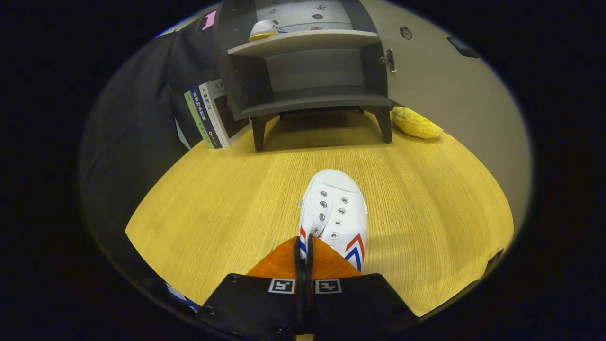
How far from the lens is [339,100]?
0.828ft

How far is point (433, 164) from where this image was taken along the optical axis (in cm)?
24.6

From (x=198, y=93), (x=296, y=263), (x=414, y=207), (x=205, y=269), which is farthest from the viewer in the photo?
(x=198, y=93)

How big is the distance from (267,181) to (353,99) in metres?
0.242

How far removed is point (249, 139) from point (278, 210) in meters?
0.310

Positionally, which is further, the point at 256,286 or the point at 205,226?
the point at 205,226

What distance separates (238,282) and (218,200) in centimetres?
22.8

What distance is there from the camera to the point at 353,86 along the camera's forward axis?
0.399 meters

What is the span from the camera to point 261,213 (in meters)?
0.222

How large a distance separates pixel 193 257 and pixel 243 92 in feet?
1.252

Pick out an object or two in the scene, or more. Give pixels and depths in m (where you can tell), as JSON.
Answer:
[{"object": "yellow wood-grain table", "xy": [227, 199], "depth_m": 0.251}, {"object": "yellowish sole", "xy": [258, 37]}]

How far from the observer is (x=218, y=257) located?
16.4cm

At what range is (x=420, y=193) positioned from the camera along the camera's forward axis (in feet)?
0.679

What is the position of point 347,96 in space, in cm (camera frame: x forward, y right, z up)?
(27.7, 8.2, 19.3)

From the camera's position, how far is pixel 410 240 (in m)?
0.158

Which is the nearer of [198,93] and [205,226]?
[205,226]

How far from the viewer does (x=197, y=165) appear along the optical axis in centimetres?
36.1

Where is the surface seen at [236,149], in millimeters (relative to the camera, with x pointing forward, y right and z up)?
(391, -197, 86)
